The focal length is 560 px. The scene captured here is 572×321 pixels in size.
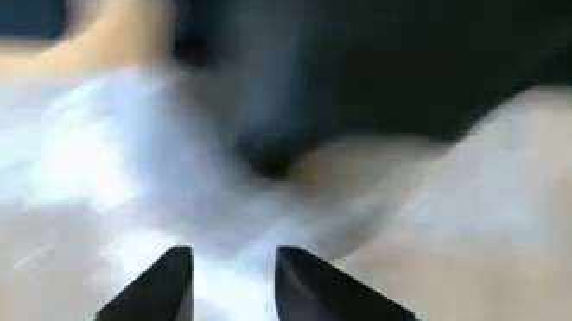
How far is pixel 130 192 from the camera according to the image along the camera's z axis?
0.974ft

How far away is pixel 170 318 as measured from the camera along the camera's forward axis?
7.2 centimetres

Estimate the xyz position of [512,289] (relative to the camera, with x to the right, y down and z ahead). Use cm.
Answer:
(10.9, 6.4, 29.8)

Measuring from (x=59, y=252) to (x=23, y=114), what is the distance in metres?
0.089

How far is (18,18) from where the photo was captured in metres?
0.144

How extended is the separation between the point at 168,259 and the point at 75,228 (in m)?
0.212

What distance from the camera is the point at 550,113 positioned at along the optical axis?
338 mm

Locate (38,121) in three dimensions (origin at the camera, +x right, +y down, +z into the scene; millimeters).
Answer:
(-145, -23, 310)

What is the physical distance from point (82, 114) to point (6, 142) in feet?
0.154

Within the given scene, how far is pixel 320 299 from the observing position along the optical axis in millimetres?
83

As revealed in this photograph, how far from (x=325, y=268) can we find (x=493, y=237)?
23.2 cm

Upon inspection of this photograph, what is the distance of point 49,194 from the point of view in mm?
292

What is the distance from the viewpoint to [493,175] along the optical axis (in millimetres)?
320

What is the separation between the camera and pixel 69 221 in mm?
287

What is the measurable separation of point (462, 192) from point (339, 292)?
9.59 inches

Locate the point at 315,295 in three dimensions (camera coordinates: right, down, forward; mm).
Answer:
(4, 20, 84)

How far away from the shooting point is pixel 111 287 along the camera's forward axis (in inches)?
10.84
